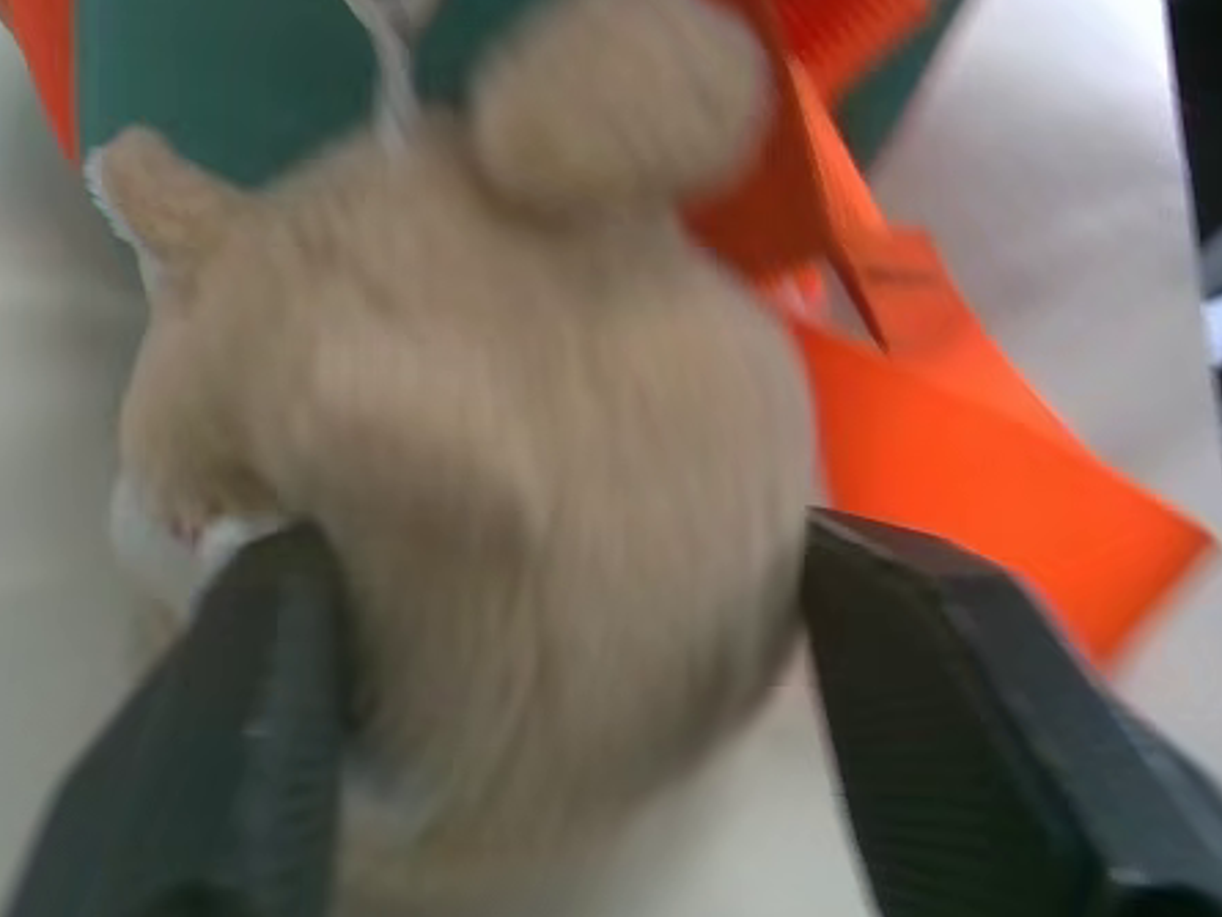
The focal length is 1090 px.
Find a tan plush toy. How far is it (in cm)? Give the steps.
Location: (457, 344)
Opposite edges: (393, 146), (634, 809)
Size in pixels = sqrt((634 - 393)^2 + (809 - 146)^2) = 705 px
True size: about 6.0 cm
Depth = focal length * true size / size in pixels = 1090 * 6.0 / 705 = 9.3 cm
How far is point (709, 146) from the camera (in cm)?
8.8
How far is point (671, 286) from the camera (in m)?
0.09
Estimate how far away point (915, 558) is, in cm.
7.9
